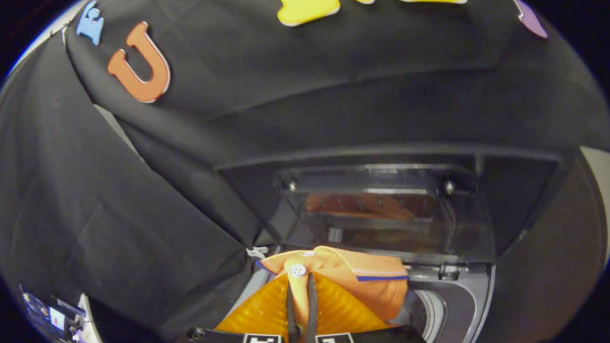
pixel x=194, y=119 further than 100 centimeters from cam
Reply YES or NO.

NO

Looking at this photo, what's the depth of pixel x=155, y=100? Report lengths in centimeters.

Looks like 54.6 centimeters.

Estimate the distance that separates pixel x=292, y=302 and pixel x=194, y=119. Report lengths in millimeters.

It's about 646 millimeters.

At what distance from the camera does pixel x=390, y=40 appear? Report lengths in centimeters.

Around 31.3 centimeters.

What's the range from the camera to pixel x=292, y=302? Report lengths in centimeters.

Somewhere near 10.2 centimeters.

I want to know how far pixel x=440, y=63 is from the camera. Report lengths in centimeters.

It's about 31.5 centimeters away.

